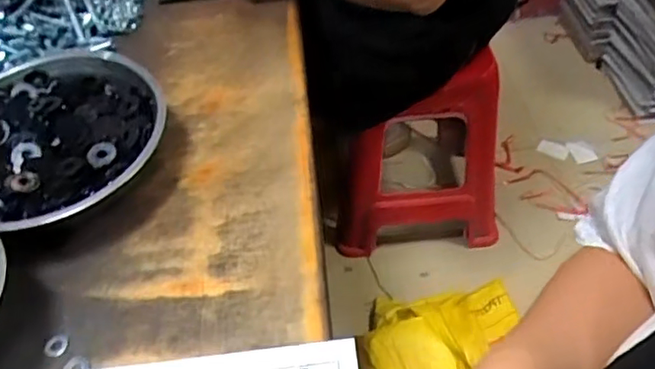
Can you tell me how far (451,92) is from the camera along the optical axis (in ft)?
3.67

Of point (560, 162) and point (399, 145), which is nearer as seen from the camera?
point (399, 145)

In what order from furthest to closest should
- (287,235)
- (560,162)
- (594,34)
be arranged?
(594,34) > (560,162) > (287,235)

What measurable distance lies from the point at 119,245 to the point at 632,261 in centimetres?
45.1

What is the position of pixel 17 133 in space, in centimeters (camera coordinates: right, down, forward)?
(-34.8, -5.7, 62.9)

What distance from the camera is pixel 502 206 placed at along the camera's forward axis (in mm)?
1492

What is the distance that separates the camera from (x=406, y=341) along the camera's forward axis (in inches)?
39.27

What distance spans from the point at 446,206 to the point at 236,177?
80.8cm

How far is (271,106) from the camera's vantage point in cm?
69.8

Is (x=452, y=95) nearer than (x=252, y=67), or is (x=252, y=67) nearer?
(x=252, y=67)

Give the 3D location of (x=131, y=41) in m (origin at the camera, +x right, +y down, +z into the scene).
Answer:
(-0.287, -0.209, 0.825)

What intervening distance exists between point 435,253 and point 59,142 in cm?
99.9

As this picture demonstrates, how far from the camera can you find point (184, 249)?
1.806 feet

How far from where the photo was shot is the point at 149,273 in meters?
0.54

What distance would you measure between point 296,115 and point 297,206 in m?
0.14

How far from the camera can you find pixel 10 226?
0.51m

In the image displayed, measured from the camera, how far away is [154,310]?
1.668 feet

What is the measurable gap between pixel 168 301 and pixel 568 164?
1.40 metres

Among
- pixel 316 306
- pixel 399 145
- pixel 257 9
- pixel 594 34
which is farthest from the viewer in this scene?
pixel 594 34

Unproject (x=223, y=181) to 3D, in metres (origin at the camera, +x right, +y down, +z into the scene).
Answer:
(-0.114, -0.003, 0.610)

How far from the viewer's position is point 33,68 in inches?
26.45

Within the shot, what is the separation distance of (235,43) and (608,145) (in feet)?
4.20
